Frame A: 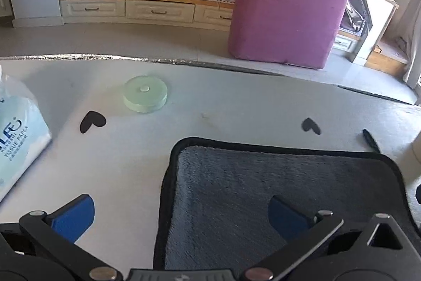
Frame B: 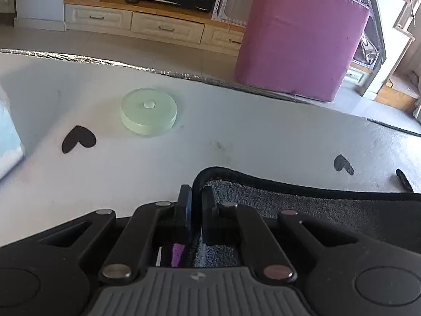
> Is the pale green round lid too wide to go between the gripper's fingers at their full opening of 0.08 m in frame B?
No.
